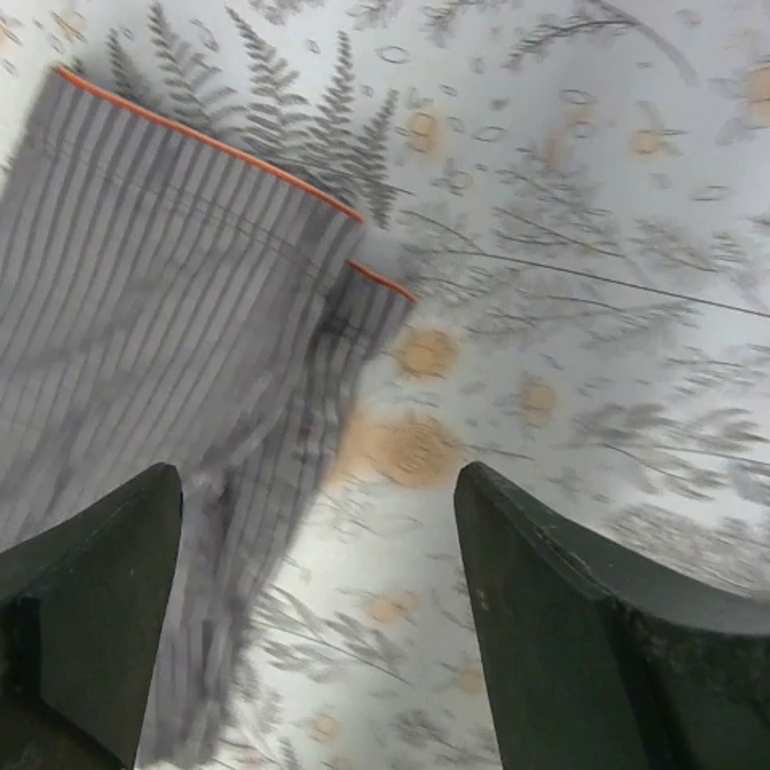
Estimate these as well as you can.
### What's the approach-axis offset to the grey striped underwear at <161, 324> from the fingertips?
about 0.118m

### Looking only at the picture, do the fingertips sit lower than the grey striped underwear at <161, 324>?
yes

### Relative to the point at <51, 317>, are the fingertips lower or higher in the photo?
lower

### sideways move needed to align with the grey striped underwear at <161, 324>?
0.064m to the left

